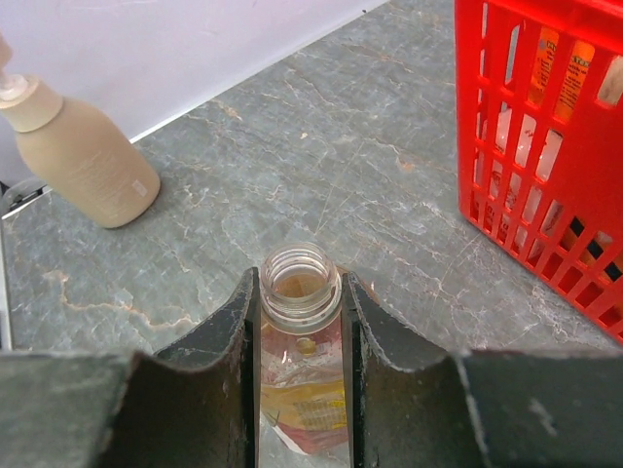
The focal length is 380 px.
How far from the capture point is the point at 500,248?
33.3cm

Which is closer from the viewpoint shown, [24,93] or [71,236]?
[24,93]

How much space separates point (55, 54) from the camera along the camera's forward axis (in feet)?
1.50

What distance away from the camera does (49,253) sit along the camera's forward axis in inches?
17.17

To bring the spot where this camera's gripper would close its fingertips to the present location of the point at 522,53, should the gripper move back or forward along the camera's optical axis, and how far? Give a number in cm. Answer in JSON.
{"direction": "forward", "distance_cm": 2.7}

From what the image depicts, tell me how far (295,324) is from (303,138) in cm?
34.4

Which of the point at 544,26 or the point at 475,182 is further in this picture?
the point at 475,182

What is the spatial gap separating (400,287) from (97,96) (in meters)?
0.47

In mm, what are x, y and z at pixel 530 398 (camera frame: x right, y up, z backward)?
(19, -14, -32)

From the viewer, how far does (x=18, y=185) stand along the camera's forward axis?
52.7 centimetres

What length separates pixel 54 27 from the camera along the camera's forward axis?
439mm

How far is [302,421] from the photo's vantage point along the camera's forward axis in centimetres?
18.6

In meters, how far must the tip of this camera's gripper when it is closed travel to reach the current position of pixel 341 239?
0.22

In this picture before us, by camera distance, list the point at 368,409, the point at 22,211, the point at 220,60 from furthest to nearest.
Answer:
the point at 220,60, the point at 22,211, the point at 368,409

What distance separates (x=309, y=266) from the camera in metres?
0.14

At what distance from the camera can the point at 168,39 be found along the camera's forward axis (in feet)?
1.67

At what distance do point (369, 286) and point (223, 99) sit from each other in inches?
13.05

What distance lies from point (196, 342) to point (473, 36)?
0.20 metres

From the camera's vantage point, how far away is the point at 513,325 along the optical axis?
29.9cm

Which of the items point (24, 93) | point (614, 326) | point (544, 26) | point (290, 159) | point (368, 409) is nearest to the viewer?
point (368, 409)

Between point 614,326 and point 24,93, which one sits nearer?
point 614,326

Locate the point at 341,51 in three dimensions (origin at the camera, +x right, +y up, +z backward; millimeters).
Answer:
(42, 249, -514)

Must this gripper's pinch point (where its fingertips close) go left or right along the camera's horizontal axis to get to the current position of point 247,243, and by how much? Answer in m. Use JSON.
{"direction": "left", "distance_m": 0.061}

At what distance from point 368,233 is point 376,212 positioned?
0.03 m

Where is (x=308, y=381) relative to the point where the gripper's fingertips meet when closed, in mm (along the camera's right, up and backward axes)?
(1, -40, -2)

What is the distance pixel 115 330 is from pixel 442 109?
16.30 inches

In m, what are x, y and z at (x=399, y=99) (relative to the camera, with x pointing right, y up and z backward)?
(0.106, 0.159, -0.447)
